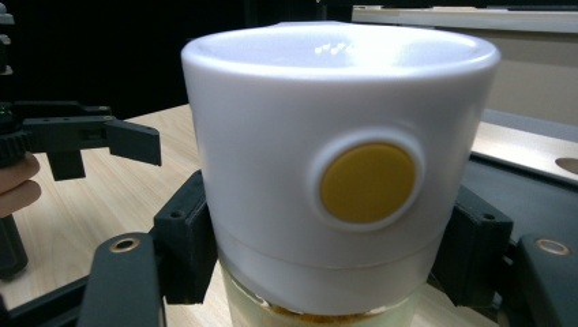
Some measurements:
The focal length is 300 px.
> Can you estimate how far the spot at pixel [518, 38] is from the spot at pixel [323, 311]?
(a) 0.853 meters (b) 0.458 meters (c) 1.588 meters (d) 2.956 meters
c
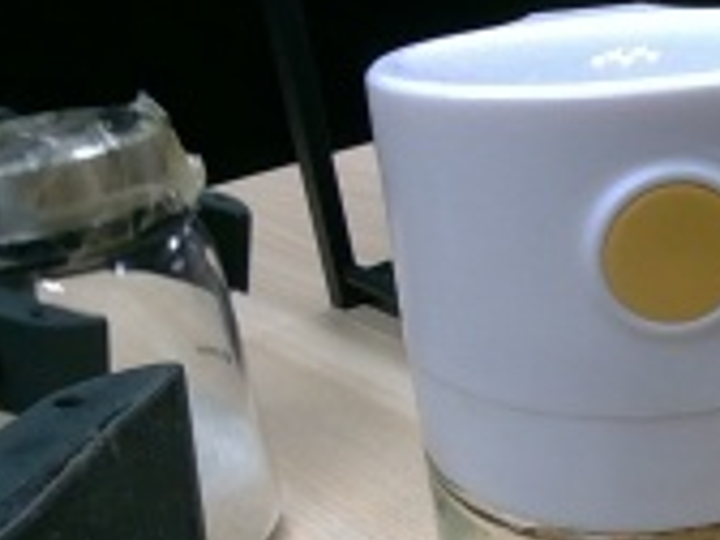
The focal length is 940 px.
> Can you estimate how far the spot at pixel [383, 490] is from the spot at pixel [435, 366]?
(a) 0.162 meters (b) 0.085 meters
a
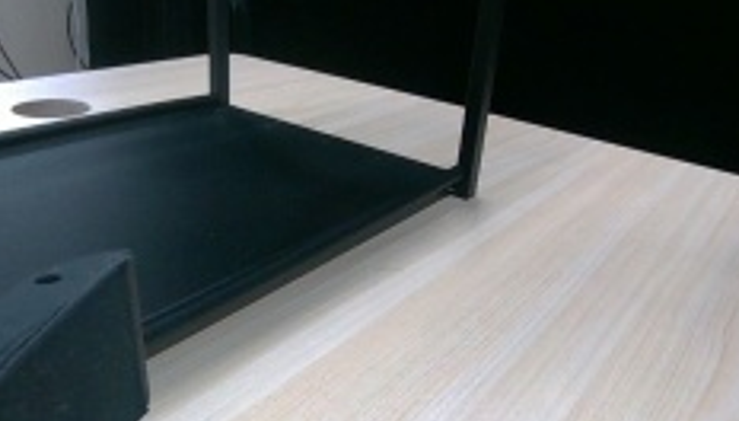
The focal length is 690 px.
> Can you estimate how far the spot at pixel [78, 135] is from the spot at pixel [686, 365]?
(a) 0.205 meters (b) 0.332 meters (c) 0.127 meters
b
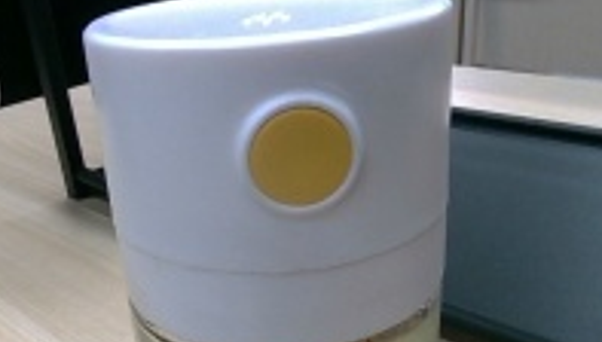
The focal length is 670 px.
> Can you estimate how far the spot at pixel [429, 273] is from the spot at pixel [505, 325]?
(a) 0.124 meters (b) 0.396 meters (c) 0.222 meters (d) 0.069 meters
a
